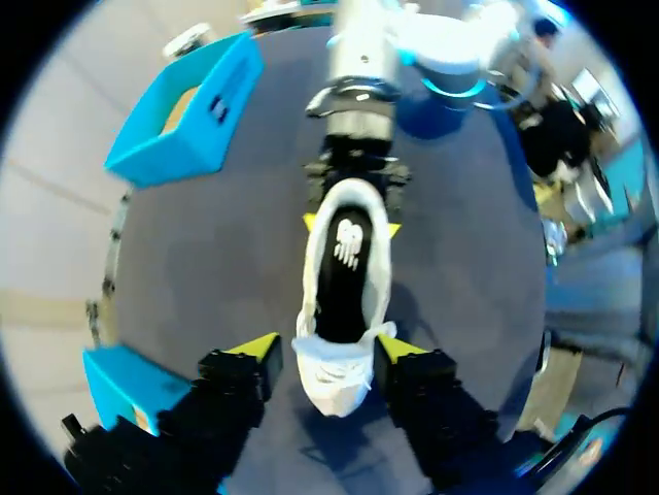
Prompt: Tell me the distance from the viewpoint to the spot at <310, 184>. Give it in millimetres. Number only.
Response: 262

Prompt: How much distance separates the camera from the spot at <258, 279>? Give it in millimetres. Number only.
Response: 317

Prompt: Find which of the spot at <222, 208> and the spot at <440, 224> lies farther from the camera.
Response: spot at <222, 208>

Prompt: How much is the distance from the spot at <496, 268> to the spot at <258, 279>? Give it in millimetres. Number only.
Response: 383

